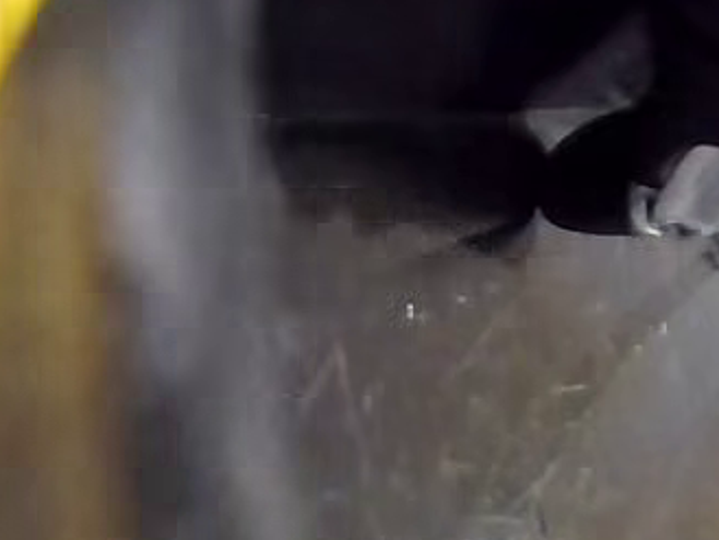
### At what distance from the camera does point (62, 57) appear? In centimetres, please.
7.5 cm

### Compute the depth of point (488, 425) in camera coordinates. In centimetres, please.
10.2 cm

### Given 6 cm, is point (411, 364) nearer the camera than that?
no

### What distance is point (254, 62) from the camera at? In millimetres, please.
77 mm

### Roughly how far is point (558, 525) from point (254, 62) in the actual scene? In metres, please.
0.081 m

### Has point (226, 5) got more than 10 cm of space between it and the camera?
no

